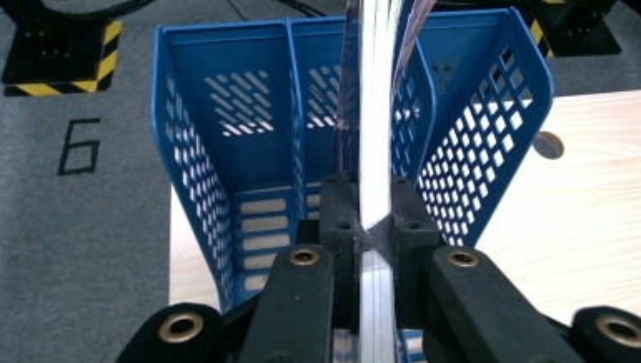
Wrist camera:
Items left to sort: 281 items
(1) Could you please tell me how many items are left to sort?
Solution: 281 items
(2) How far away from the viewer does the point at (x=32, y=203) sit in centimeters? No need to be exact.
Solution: 113
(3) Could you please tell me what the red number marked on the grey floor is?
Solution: The number on the floor is a 6, but it is black rather than red.
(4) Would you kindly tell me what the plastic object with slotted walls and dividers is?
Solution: A divided file holder or basket
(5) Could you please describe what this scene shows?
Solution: A black gripper is holding a thin, mostly white item upright, seen edge-on. Behind it, a blue plastic holder with divided sections and slotted walls sits on a pale wood-look surface. Grey flooring and some yellow-and-black striped markings are visible around it.
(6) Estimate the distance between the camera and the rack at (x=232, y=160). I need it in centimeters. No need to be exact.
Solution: 40
